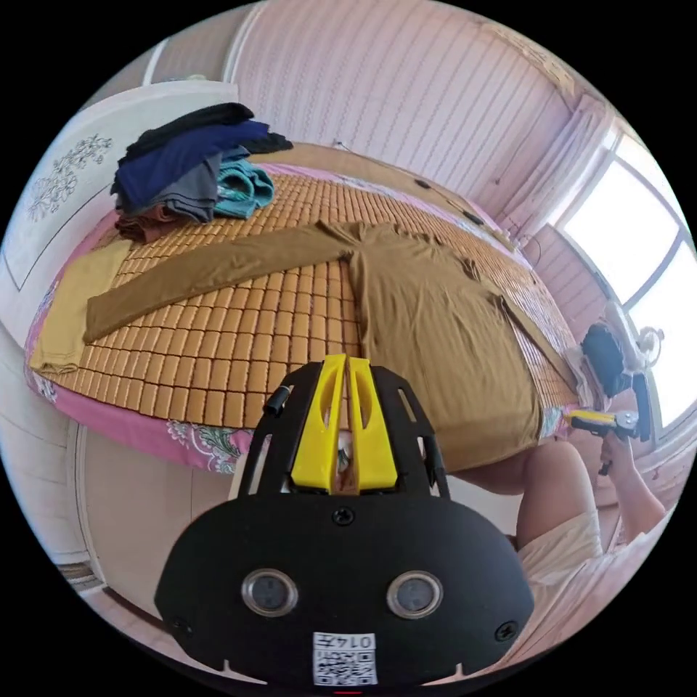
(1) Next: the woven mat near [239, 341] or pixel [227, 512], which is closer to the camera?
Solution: Pixel [227, 512]
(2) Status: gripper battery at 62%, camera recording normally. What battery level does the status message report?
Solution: 62%
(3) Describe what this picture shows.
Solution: A fisheye view over a black and yellow gripper shows a brown long-sleeved top laid out on a tiled mat on a bed, with a pile of clothes behind it and a person sitting at the right.
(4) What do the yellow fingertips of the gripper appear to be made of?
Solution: Plastic
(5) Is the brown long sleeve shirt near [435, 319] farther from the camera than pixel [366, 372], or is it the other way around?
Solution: The brown long sleeve shirt near [435, 319]
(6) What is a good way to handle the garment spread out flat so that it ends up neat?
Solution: Fold in the sleeves, smoothing out wrinkles
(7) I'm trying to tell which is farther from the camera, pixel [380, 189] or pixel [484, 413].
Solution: Pixel [380, 189]
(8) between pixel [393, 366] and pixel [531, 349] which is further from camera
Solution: Pixel [531, 349]
